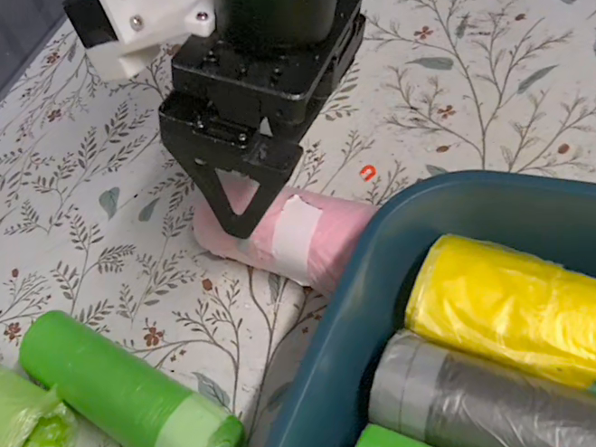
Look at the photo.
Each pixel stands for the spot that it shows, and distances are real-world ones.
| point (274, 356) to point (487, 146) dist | 189 mm. |
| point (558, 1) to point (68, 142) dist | 404 mm. |
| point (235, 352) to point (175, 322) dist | 48 mm. |
